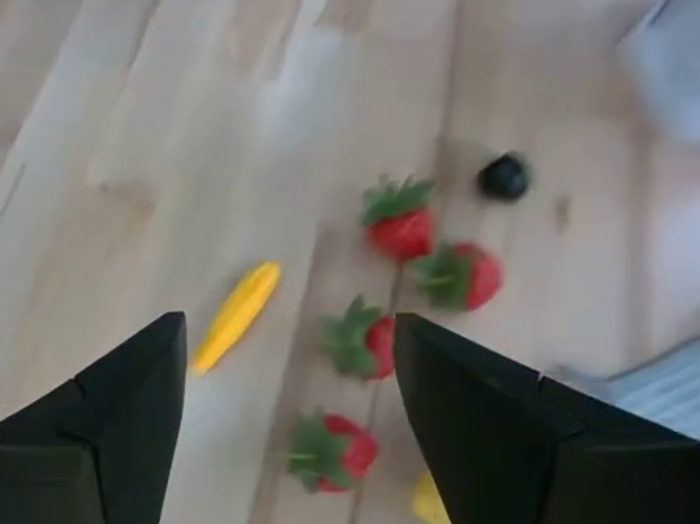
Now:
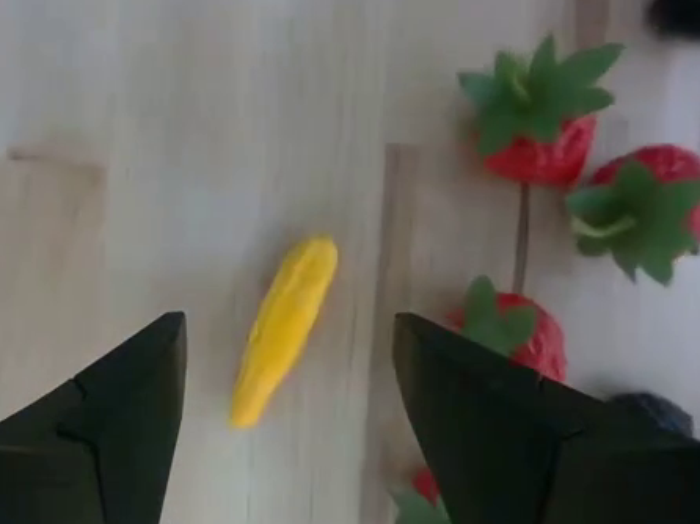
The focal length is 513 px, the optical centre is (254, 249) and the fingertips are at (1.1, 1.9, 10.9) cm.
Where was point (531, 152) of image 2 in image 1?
[392, 229]
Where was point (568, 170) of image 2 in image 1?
[414, 244]
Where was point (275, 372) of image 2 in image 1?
[227, 340]
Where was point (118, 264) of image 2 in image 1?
[145, 269]
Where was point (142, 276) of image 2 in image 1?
[159, 273]
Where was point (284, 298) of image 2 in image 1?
[244, 293]
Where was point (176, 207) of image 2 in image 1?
[190, 236]
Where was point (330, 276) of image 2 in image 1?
[274, 285]
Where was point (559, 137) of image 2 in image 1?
[406, 221]
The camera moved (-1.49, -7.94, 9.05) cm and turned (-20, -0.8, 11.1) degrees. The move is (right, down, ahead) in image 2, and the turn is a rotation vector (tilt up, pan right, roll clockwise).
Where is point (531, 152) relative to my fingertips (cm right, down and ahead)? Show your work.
Match in image 1: (392, 229)
Lens distortion: small
Without the rotation = (392, 229) rotated by (20, 0.8, -11.1) degrees = (387, 9)
Disparity in x = 387 - 531 = -144 px
Pixels from centre = 387 - 254 = 133 px
Depth = (focal length * move right - pixels from centre * move ahead) / disparity = (513 * (-1.49) - 133 * 9.05) / (-144) = (-764.37 - 1203.65) / (-144) = -1968.02 / (-144) = 13.7 cm
Right of the camera = (x - centre x) * depth / focal length = (531 - 254) * 13.7 / 513 = 7.4 cm
Down from the camera = (y - centre y) * depth / focal length = (152 - 249) * 13.7 / 513 = -2.6 cm
From the fingertips = (right, down, depth) - fingertips = (7.4, -2.6, 13.7) - (1.1, 1.9, 10.9) = (6.3, -4.5, 2.8) cm
Between the fingers? no
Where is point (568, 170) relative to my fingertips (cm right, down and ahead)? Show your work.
Match in image 1: (414, 244)
Lens distortion: small
Without the rotation = (414, 244) rotated by (20, 0.8, -11.1) degrees = (412, 22)
Disparity in x = 412 - 568 = -156 px
Pixels from centre = 412 - 254 = 158 px
Depth = (focal length * move right - pixels from centre * move ahead) / disparity = (513 * (-1.49) - 158 * 9.05) / (-156) = (-764.37 - 1429.9) / (-156) = -2194.27 / (-156) = 14.1 cm
Right of the camera = (x - centre x) * depth / focal length = (568 - 254) * 14.1 / 513 = 8.6 cm
Down from the camera = (y - centre y) * depth / focal length = (170 - 249) * 14.1 / 513 = -2.2 cm
From the fingertips = (right, down, depth) - fingertips = (8.6, -2.2, 14.1) - (1.1, 1.9, 10.9) = (7.5, -4.1, 3.2) cm
Between the fingers? no
